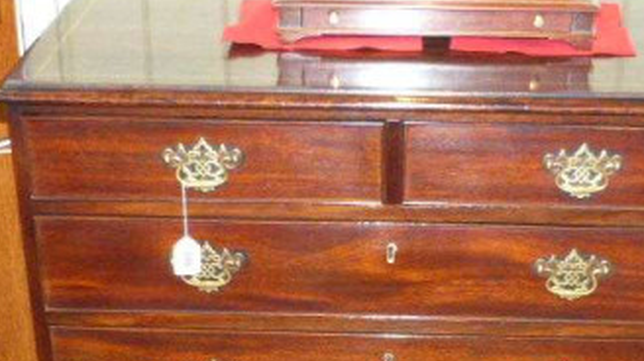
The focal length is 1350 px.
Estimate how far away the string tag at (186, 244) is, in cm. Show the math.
Edge pixels: (183, 184), (183, 279)
True size: about 14.4 cm
Size in the image = 279 - 184 = 95 px
Depth = focal length * true size / size in the image = 1350 * 14.4 / 95 = 204.6 cm
